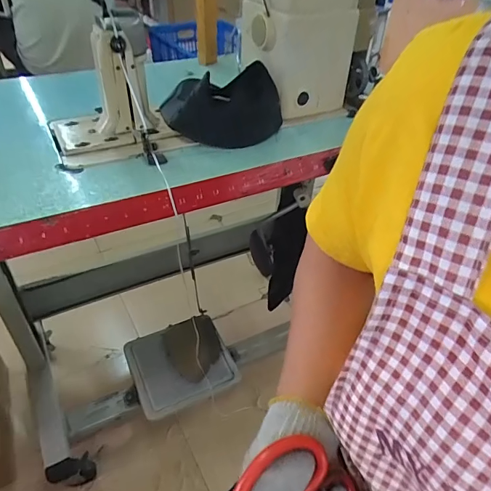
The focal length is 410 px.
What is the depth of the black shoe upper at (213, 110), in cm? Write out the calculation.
Edge pixels: (159, 109), (281, 109)
Actual span ≈ 20.1 cm
Span in the image = 281 - 159 = 122 px
Distance = focal length * actual span / span in the image = 410 * 20.1 / 122 = 67.5 cm
